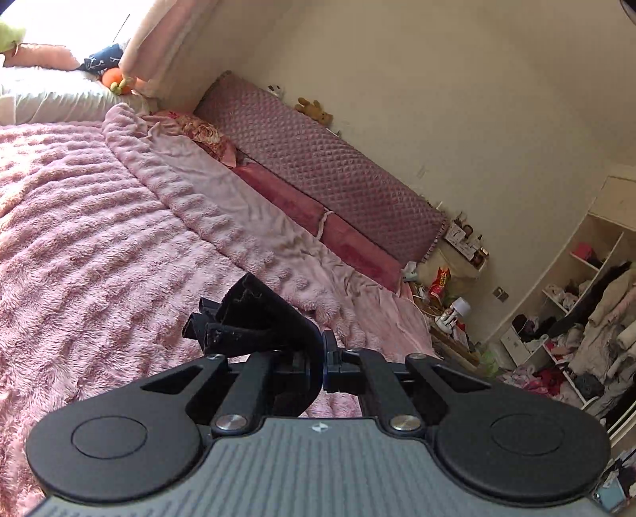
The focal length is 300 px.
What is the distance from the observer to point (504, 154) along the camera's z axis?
2033 mm

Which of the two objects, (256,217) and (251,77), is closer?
(256,217)

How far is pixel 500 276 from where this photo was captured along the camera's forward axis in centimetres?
237.6

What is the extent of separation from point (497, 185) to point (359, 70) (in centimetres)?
148.9

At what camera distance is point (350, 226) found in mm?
2033

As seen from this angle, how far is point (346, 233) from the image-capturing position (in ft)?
6.341

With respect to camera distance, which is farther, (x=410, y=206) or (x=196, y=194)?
(x=410, y=206)

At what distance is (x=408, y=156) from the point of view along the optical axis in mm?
2211

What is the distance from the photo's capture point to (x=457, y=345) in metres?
1.543

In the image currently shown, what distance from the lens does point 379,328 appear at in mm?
1038

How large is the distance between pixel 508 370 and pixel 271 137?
108.31 inches

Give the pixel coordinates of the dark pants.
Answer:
(258, 318)

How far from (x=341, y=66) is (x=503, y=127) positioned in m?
1.437

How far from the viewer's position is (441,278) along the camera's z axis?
6.480ft

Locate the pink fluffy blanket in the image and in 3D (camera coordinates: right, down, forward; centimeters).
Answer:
(80, 247), at (-51.3, -3.9, 48.8)

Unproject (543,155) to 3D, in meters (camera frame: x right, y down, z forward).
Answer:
(1.971, -0.962, 1.936)

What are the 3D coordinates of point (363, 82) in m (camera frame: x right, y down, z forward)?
(0.355, -1.465, 2.056)

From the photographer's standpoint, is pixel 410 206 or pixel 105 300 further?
pixel 410 206

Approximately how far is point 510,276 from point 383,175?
154.9 centimetres
